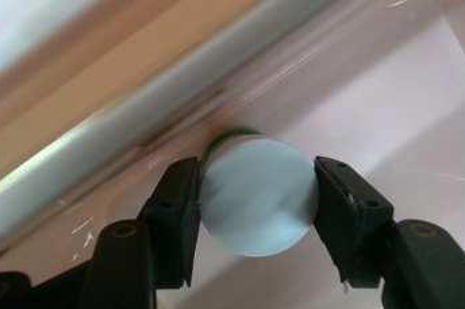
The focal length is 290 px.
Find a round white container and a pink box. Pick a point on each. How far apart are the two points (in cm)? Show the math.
Round white container: pixel (257, 197), depth: about 9.3 cm
Pink box: pixel (408, 101), depth: about 15.0 cm
Offset across the image: about 9.4 cm
Depth offset = 15.0 - 9.3 = 5.7 cm
Distance = sqrt(offset across the image^2 + depth offset^2) = sqrt(9.4^2 + 5.7^2) = 11.0 cm
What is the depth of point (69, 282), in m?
0.064
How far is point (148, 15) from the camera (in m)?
0.135
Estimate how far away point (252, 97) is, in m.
0.145
